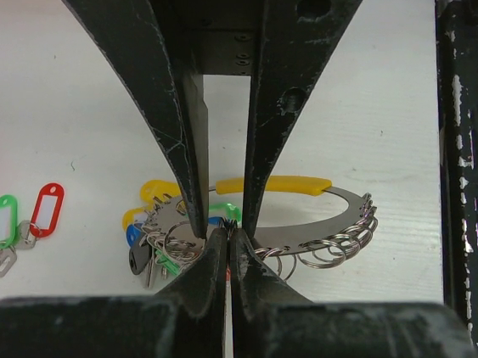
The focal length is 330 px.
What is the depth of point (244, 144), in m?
0.280
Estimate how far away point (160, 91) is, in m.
0.098
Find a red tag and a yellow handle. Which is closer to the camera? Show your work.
Red tag: pixel (45, 216), depth ≈ 28.2 cm
Yellow handle: pixel (307, 185), depth ≈ 21.6 cm
Depths: 21.6 < 28.2
Closer to the camera: yellow handle
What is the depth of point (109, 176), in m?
0.287
